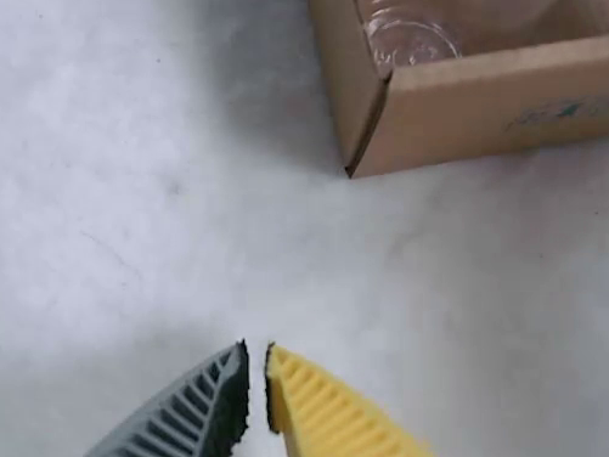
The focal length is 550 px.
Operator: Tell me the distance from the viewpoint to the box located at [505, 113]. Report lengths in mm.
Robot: Approximately 130 millimeters.
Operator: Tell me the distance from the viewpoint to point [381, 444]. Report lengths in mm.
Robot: Approximately 96 millimeters.
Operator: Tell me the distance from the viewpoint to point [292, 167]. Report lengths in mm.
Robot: Approximately 157 millimeters.
